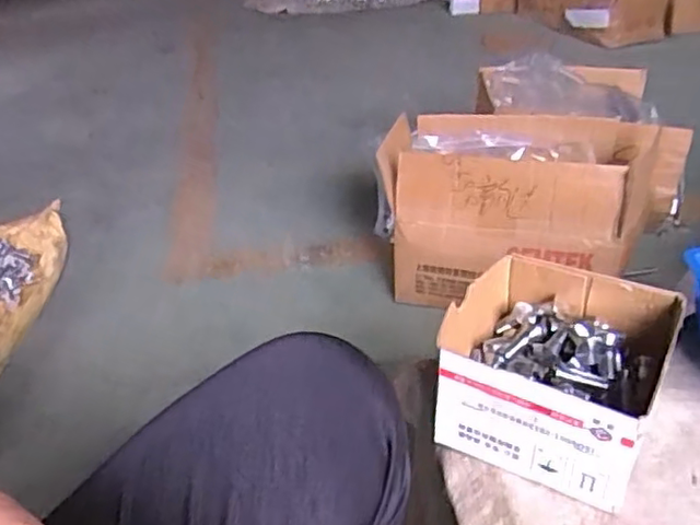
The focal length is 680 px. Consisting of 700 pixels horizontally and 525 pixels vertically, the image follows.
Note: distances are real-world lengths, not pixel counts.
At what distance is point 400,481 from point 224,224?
130.9cm

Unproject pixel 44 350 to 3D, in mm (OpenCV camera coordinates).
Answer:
(-511, 147, 1119)

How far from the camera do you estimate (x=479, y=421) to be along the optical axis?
1.495 feet

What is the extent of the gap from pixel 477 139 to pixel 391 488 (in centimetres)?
88.1

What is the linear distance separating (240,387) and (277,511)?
2.97 inches

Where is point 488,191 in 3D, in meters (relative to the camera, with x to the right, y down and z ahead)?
(0.215, -0.110, 1.070)

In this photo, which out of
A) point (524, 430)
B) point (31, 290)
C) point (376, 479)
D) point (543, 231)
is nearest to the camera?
point (376, 479)

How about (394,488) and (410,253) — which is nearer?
(394,488)

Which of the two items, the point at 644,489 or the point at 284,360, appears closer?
the point at 284,360

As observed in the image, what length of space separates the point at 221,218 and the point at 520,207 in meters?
0.871

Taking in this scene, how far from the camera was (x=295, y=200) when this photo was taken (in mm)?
1716

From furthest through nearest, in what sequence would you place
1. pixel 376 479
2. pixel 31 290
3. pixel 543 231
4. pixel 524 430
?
pixel 31 290 > pixel 543 231 > pixel 524 430 > pixel 376 479

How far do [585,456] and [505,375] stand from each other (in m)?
0.069

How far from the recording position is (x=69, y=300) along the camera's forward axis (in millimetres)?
1292

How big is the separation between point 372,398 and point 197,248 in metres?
1.175

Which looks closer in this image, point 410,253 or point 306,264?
point 410,253

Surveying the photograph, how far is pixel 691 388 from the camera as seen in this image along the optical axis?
53.2cm

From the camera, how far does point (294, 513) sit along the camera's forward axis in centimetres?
36.1

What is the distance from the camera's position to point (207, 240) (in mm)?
1561

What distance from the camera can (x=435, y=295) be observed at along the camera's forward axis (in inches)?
46.76

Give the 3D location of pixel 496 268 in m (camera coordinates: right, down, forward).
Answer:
(0.115, 0.005, 0.542)

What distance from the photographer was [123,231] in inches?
61.41

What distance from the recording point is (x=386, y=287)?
4.208 feet
